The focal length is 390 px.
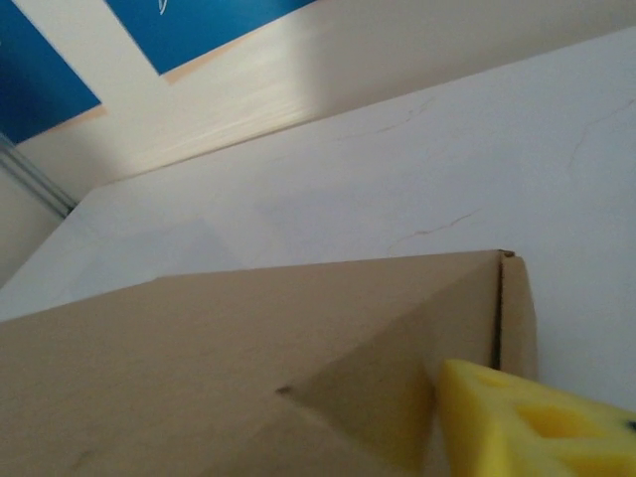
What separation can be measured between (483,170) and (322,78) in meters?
0.257

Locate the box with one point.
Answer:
(248,337)

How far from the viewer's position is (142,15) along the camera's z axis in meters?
0.475

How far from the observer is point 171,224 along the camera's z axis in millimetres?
495

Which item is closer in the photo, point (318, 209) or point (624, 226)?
point (624, 226)

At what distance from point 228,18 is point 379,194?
291 millimetres

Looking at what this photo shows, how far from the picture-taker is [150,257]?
460 mm

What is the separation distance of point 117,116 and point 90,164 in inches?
5.78

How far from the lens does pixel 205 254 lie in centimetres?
41.0

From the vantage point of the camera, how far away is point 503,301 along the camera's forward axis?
15.4 cm

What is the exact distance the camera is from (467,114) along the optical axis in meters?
0.374

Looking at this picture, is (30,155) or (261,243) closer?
(261,243)

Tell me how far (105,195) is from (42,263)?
155 mm

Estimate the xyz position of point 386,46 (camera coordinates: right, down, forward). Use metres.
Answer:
(0.079, -0.218, 0.439)

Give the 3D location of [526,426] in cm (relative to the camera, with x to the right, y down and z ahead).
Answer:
(3.4, 3.0, 6.2)

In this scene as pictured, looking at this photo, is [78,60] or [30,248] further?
[30,248]

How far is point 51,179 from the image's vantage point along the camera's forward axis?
2.468 ft

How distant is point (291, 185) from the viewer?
0.430 metres
